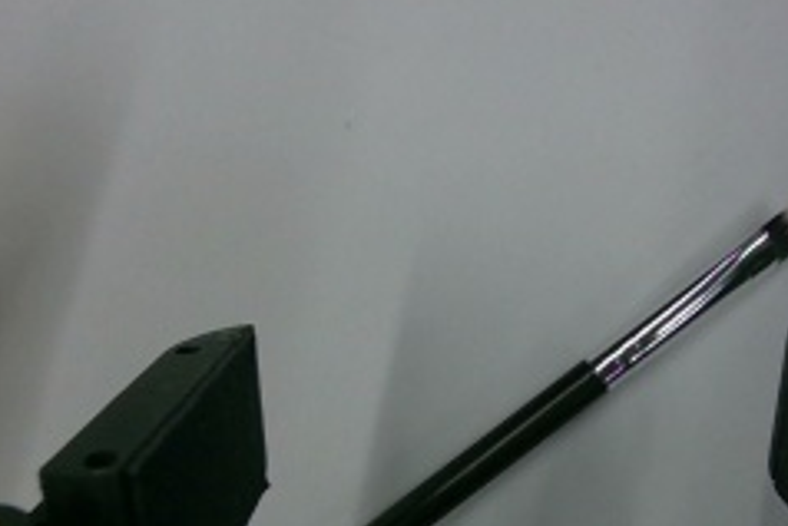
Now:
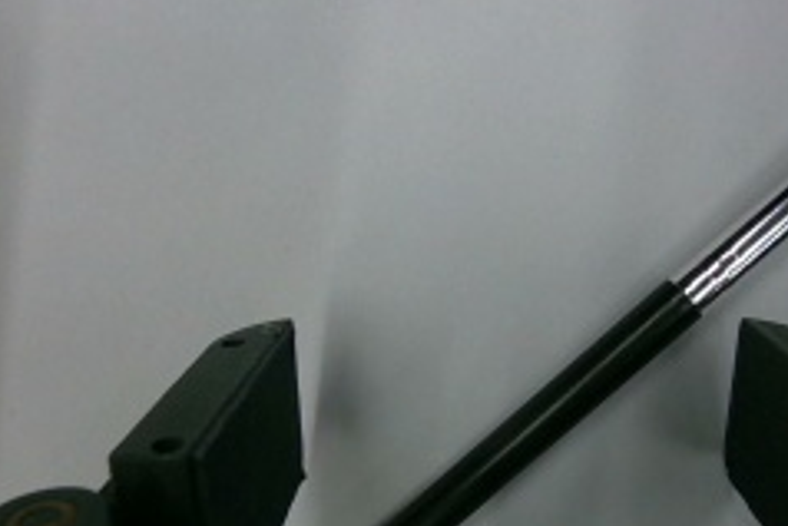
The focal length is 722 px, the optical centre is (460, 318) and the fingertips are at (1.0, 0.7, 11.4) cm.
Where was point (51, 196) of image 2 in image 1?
[108, 259]
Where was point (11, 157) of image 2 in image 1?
[82, 227]
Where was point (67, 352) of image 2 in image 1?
[101, 383]
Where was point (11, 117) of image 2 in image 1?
[87, 197]
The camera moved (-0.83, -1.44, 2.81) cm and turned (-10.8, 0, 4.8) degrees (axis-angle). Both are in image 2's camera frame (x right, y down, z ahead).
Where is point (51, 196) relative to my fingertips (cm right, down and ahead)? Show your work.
Same point in image 1: (108, 259)
Lens distortion: small
Without the rotation = (108, 259) rotated by (10.8, 0, -4.8) degrees = (88, 149)
Disparity in y = 149 - 196 = -47 px
Pixels from centre = 149 - 318 = -169 px
Depth = (focal length * move down - pixels from centre * move ahead) / disparity = (722 * (-1.44) - (-169) * 2.81) / (-47) = (-1039.68 - (-474.89)) / (-47) = -564.79 / (-47) = 12.0 cm
Right of the camera = (x - centre x) * depth / focal length = (51 - 460) * 12.0 / 722 = -6.8 cm
Down from the camera = (y - centre y) * depth / focal length = (196 - 318) * 12.0 / 722 = -2.0 cm
Offset = (right, down, depth) - fingertips = (-6.8, -2.0, 12.0) - (1.0, 0.7, 11.4) = (-7.8, -2.7, 0.6) cm
Between the fingers? no
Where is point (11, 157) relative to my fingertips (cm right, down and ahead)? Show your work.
Same point in image 1: (82, 227)
Lens distortion: small
Without the rotation = (82, 227) rotated by (10.8, 0, -4.8) degrees = (55, 118)
Disparity in x = 55 - 11 = 44 px
Pixels from centre = 55 - 460 = -405 px
Depth = (focal length * move right - pixels from centre * move ahead) / disparity = (722 * (-0.83) - (-405) * 2.81) / 44 = (-599.26 - (-1138.05)) / 44 = 538.79 / 44 = 12.2 cm
Right of the camera = (x - centre x) * depth / focal length = (11 - 460) * 12.2 / 722 = -7.6 cm
Down from the camera = (y - centre y) * depth / focal length = (157 - 318) * 12.2 / 722 = -2.7 cm
Offset = (right, down, depth) - fingertips = (-7.6, -2.7, 12.2) - (1.0, 0.7, 11.4) = (-8.6, -3.4, 0.8) cm
Between the fingers? no
